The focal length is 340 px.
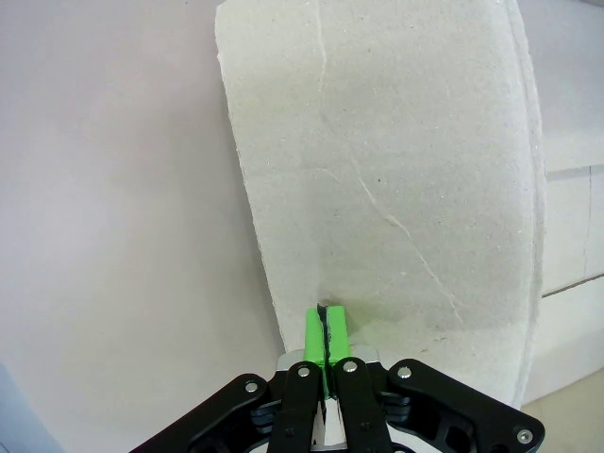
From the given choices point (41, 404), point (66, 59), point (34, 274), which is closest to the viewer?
point (66, 59)

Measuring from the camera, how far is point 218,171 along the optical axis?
0.201m

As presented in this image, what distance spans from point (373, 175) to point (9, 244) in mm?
305

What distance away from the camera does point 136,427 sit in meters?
0.276

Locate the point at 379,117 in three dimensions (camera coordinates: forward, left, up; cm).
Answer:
(12.6, -3.1, 4.4)

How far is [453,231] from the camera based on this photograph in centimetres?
13.2

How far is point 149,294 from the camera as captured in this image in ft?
0.751

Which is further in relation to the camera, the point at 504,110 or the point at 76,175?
the point at 76,175

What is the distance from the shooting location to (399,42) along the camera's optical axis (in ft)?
0.373

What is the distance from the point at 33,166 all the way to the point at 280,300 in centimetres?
21.9

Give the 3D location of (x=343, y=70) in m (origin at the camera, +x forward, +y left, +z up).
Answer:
(0.123, -0.017, 0.063)

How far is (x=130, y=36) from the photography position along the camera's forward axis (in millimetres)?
177

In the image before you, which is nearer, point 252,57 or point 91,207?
point 252,57

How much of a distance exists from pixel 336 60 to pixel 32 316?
0.331 meters

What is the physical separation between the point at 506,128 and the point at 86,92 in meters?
0.246

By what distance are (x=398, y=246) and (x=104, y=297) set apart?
0.719 ft

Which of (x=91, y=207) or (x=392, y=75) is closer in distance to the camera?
(x=392, y=75)

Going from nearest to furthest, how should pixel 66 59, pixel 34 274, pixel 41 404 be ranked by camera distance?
1. pixel 66 59
2. pixel 34 274
3. pixel 41 404

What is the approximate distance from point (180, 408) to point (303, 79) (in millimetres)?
276

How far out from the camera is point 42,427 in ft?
1.000

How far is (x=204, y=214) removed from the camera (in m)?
0.210

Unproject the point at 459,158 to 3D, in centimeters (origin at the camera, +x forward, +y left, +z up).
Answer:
(12.3, -6.3, 2.8)

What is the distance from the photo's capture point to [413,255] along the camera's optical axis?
139mm
